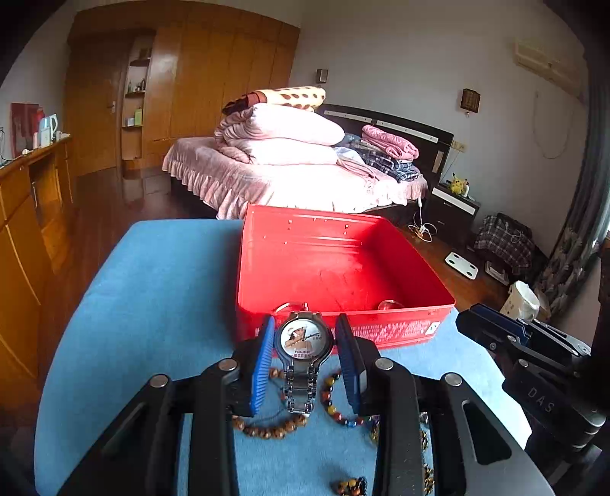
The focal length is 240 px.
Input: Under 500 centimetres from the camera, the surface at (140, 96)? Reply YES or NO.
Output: YES
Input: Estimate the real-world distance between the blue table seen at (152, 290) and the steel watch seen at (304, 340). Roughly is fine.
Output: about 25 centimetres
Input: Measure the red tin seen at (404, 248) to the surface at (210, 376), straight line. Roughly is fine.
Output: about 35 centimetres
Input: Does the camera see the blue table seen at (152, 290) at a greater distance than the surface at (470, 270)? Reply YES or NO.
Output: NO
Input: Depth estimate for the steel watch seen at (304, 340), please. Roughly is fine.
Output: about 11 centimetres
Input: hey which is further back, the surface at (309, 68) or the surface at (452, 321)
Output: the surface at (309, 68)
